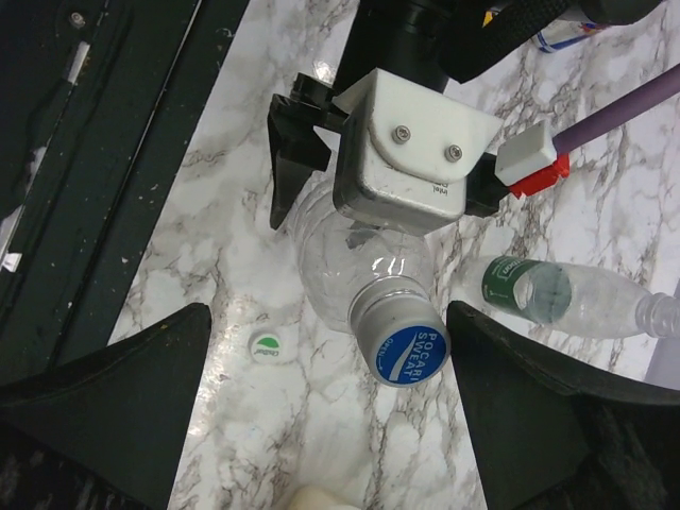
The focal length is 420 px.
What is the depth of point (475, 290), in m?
0.467
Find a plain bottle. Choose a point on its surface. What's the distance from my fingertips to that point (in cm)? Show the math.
Where the fingertips would meet: at (325, 312), depth ≈ 14.9 cm
Plain bottle: at (587, 302), depth ≈ 33.3 cm
Ahead = object depth - fingertip depth = 33.3 - 14.9 = 18.4 cm
Right of the fingertips ≈ 20.3 cm
Down from the fingertips ≈ 1.7 cm
Distance = √(ahead² + right² + down²) = √(18.4² + 20.3² + 1.7²) = 27.5 cm
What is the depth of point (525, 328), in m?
0.535
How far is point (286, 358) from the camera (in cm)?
42.9
